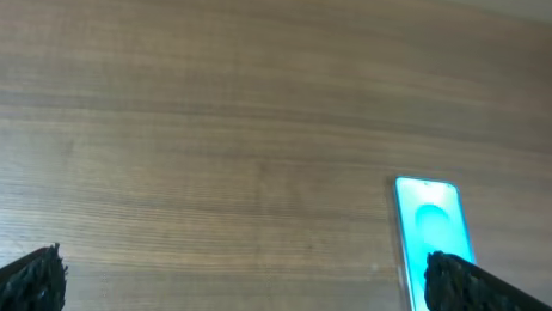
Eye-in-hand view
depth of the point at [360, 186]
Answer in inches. 15.2 in
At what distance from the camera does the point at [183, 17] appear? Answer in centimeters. 42.2 cm
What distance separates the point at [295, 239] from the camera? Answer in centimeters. 34.2 cm
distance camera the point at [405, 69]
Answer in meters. 0.481 m
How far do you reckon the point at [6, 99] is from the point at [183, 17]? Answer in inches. 7.8 in
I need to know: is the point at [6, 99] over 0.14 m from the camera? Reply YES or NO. YES
